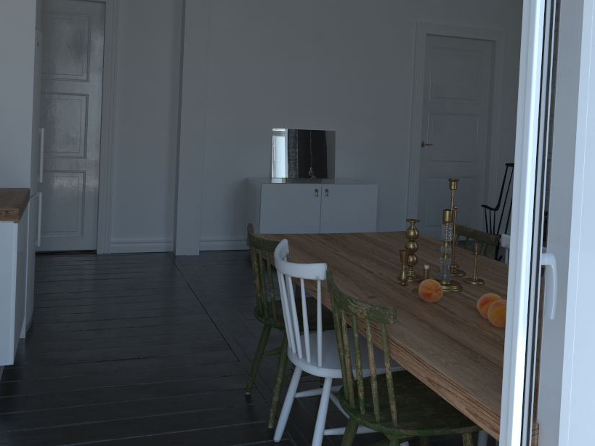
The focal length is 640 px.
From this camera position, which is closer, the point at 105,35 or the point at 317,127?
the point at 105,35

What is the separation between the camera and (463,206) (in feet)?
24.4

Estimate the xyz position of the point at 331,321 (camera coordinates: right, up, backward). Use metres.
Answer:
(0.15, -0.44, -2.97)

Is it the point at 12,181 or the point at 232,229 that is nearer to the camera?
the point at 12,181

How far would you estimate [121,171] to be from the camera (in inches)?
238

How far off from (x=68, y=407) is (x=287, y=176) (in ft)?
12.7

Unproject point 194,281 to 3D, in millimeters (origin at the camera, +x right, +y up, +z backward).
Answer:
(-828, -462, -5251)

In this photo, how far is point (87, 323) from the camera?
4.16m

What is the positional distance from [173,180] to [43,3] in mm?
2011

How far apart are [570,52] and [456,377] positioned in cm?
1499

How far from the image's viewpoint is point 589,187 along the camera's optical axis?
48.9 feet

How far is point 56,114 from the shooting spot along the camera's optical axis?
5.82 metres

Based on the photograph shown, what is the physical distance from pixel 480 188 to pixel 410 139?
1137mm

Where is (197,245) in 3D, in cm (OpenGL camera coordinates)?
(-96, -21, -621)

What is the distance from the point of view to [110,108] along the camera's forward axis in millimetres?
5886

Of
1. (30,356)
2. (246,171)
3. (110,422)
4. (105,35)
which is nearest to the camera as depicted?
(110,422)

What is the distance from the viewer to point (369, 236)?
142 inches

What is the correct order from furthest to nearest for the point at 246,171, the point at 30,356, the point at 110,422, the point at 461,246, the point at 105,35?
the point at 461,246 > the point at 246,171 > the point at 105,35 > the point at 30,356 > the point at 110,422

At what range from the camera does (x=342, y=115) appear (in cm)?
670

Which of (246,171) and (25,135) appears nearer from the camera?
(25,135)

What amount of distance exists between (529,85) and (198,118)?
16.7 feet

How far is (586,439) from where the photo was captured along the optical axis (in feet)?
46.1

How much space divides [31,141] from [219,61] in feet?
9.32
